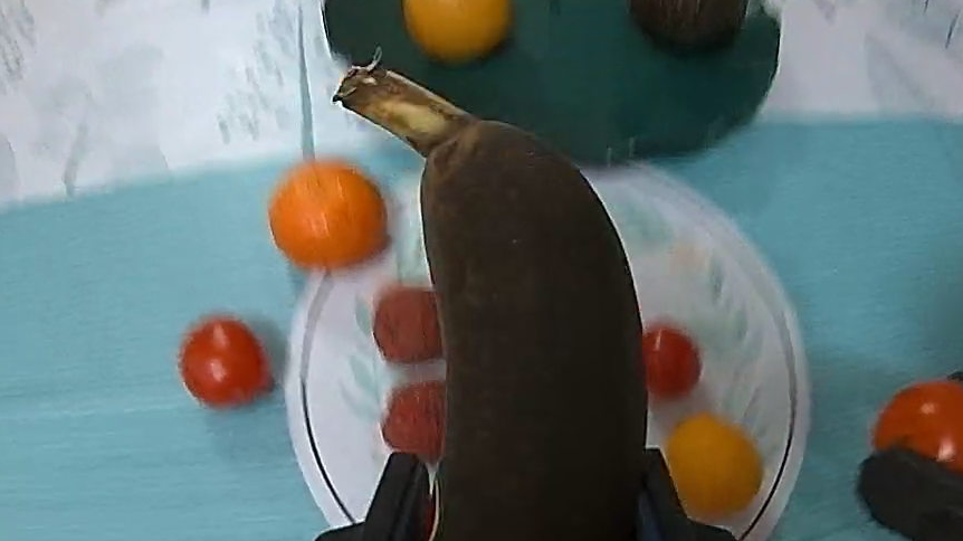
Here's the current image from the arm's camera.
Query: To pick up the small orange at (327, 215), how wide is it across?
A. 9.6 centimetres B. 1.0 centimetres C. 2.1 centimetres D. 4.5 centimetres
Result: D. 4.5 centimetres
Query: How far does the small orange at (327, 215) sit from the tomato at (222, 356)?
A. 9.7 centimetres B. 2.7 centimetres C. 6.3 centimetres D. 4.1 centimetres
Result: C. 6.3 centimetres
